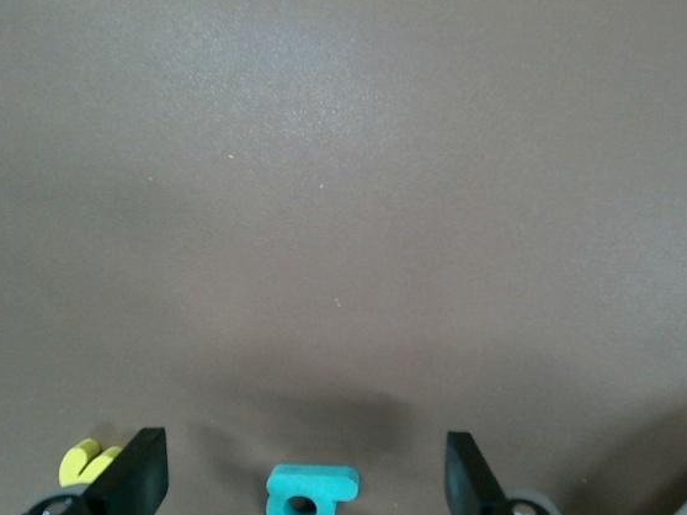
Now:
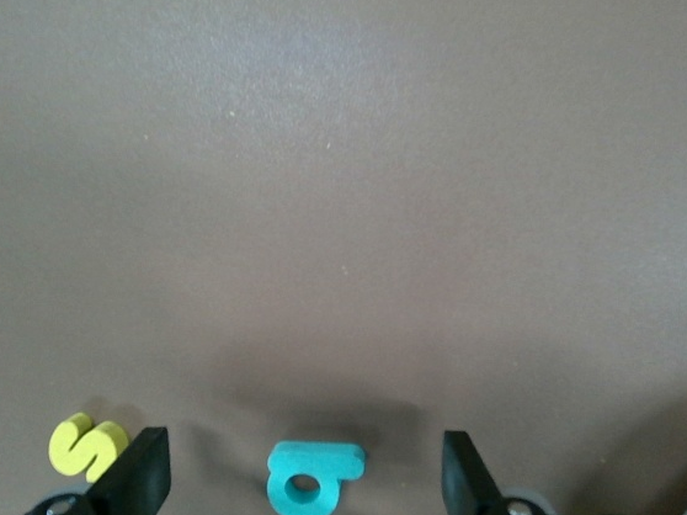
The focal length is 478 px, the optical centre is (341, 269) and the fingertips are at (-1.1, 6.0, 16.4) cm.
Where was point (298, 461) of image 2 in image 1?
[295, 484]
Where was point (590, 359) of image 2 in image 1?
[588, 366]
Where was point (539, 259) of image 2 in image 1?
[536, 270]
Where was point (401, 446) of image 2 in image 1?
[401, 453]
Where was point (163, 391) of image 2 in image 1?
[165, 402]
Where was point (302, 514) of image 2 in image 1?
out of view
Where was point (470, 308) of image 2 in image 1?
[468, 319]
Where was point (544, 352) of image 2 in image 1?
[542, 361]
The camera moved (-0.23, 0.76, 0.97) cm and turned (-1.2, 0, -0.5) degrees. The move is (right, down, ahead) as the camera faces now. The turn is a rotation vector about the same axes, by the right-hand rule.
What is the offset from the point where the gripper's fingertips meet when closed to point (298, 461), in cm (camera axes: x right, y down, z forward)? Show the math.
Match in image 1: (295, 484)
Lens distortion: small
With the camera's turn undone = (295, 484) rotated by (1.2, 0, 0.5) degrees = (294, 472)
Disparity in y = 472 - 461 = 11 px
Pixels from centre = 472 - 269 = 203 px
Depth = (focal length × move down - pixels from centre × move ahead) / disparity = (478 × 0.76 - 203 × 0.97) / 11 = (363.28 - 196.91) / 11 = 166.37 / 11 = 15.1 cm
Right of the camera = (x - centre x) × depth / focal length = (298 - 341) × 15.1 / 478 = -1.4 cm
Down from the camera = (y - centre y) × depth / focal length = (461 - 269) × 15.1 / 478 = 6.1 cm
Offset = (right, down, depth) - fingertips = (-1.4, 6.1, 15.1) - (-1.1, 6.0, 16.4) = (-0.3, 0.1, -1.3) cm
If I closed now, would that point be between the fingertips? yes
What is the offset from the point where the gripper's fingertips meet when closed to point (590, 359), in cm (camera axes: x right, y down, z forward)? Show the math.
Match in image 1: (588, 366)
Lens distortion: small
With the camera's turn undone = (588, 366) rotated by (1.2, 0, 0.5) degrees = (586, 358)
Disparity in x = 586 - 590 = -4 px, too small to triangulate
Depth by eye ≈ 15.3 cm
Right of the camera = (x - centre x) × depth / focal length = (590 - 341) × 15.3 / 478 = 8.0 cm
Down from the camera = (y - centre y) × depth / focal length = (359 - 269) × 15.3 / 478 = 2.9 cm
Offset = (right, down, depth) - fingertips = (8.0, 2.9, 15.3) - (-1.1, 6.0, 16.4) = (9.1, -3.1, -1.1) cm
If I closed now, would that point be between the fingertips? no
